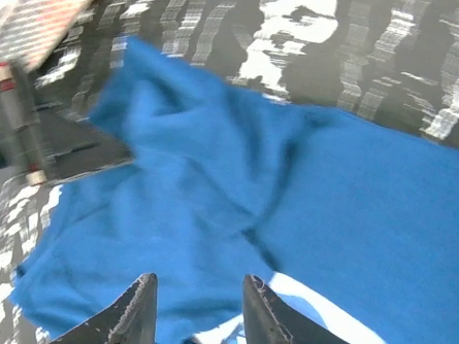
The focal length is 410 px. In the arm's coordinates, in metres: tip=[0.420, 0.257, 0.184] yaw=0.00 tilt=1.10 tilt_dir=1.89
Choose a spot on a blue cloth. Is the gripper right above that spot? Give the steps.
Blue cloth: pixel (401, 227)
Going straight down, the gripper lands at: (325, 284)
Error right in the image ≈ 0.053 m
Error up in the image ≈ 0.037 m
Image right, in the arm's axes = (cos(yaw), sin(yaw)) = (cos(0.00), sin(0.00)) = (1.000, 0.000)
Image up, in the arm's axes = (-sin(yaw), cos(yaw)) = (0.000, 1.000)
Move = error right · image right + error up · image up = 0.053 · (1.000, 0.000) + 0.037 · (0.000, 1.000) = (0.053, 0.037) m
Target = tip + move = (0.420, 0.257) + (0.053, 0.037) = (0.473, 0.294) m
Length of the move = √(0.053² + 0.037²) = 0.065 m
Lined up (within 0.02 m)? 0.065 ≥ 0.02, so no
